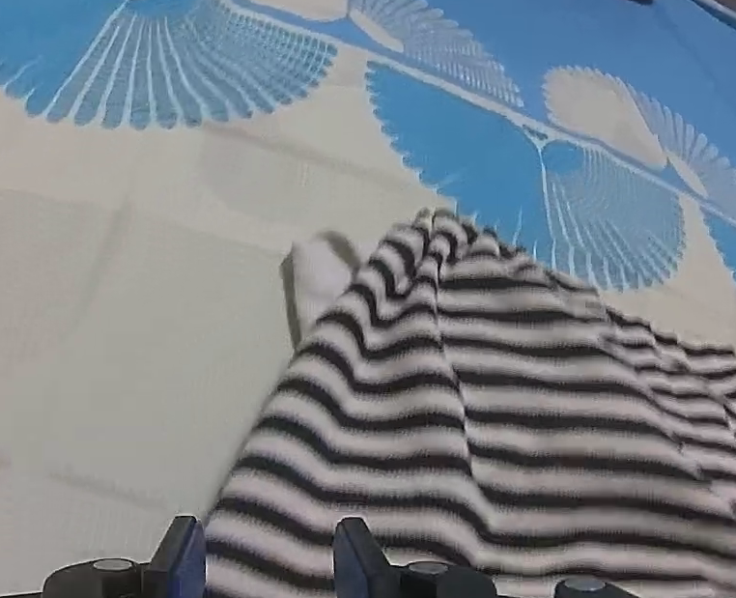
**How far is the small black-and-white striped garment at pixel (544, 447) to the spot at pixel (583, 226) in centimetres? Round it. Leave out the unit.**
24

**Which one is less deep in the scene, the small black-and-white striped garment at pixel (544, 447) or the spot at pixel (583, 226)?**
small black-and-white striped garment at pixel (544, 447)

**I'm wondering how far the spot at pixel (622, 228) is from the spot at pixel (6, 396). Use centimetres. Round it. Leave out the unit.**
41

